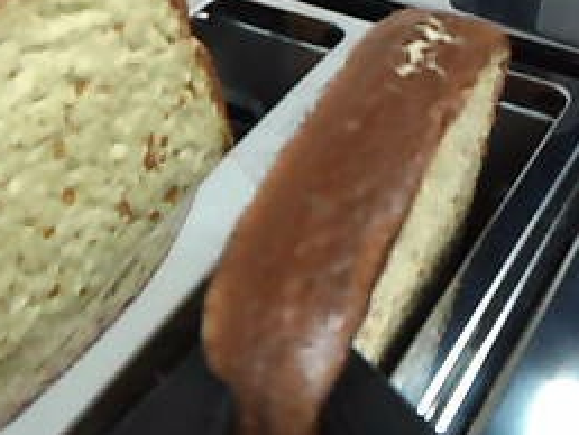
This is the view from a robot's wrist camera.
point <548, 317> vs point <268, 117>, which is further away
That would be point <268, 117>.
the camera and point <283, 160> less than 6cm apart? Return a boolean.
False
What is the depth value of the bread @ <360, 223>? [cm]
11.1cm from the camera.
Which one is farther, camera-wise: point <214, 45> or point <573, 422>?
I'd go with point <214, 45>.
